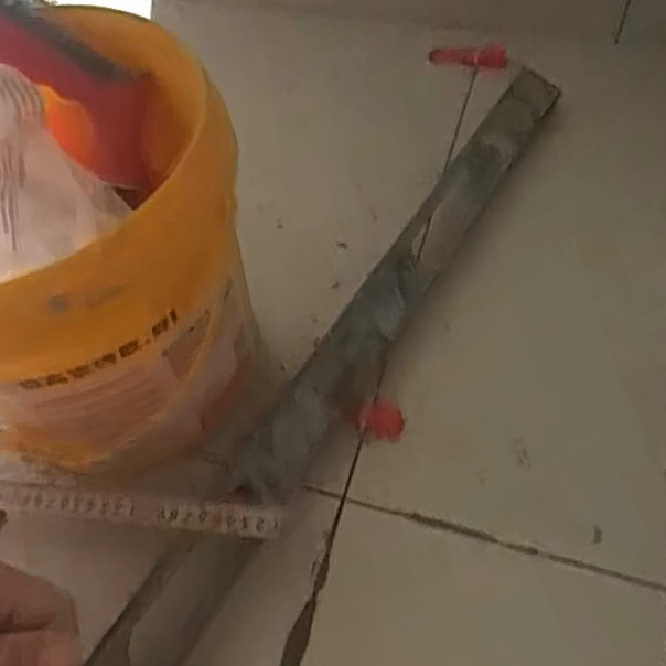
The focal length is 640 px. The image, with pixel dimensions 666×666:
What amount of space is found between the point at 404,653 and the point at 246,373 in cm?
22.9

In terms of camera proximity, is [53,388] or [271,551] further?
[271,551]

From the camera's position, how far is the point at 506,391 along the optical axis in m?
0.48

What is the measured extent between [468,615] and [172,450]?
24.5cm

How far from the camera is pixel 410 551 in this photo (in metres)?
0.47

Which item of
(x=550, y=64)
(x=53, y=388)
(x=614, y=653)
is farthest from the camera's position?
(x=550, y=64)

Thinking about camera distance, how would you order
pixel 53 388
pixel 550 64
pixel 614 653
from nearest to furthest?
pixel 53 388
pixel 614 653
pixel 550 64

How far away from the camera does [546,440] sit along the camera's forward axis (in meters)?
0.47

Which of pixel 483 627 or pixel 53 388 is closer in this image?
pixel 53 388

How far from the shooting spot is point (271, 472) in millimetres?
460

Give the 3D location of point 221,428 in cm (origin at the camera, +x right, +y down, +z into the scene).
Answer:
(-8.5, 7.2, 48.7)

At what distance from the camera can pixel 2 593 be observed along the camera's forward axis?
29.6cm

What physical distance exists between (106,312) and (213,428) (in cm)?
18.9

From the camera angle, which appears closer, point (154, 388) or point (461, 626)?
point (154, 388)

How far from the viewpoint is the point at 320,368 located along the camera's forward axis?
485mm

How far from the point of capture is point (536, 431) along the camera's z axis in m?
0.47

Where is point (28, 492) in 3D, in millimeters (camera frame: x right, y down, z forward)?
(-210, 110, 443)

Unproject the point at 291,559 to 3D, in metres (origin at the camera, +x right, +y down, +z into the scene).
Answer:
(-0.029, 0.157, 0.445)

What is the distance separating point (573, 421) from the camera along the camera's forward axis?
46.9 cm

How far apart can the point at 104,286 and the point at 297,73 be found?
0.57 meters

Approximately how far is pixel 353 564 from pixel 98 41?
39.4 centimetres

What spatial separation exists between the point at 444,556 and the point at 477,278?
0.21 meters

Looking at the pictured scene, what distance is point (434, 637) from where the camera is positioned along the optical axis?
453 millimetres
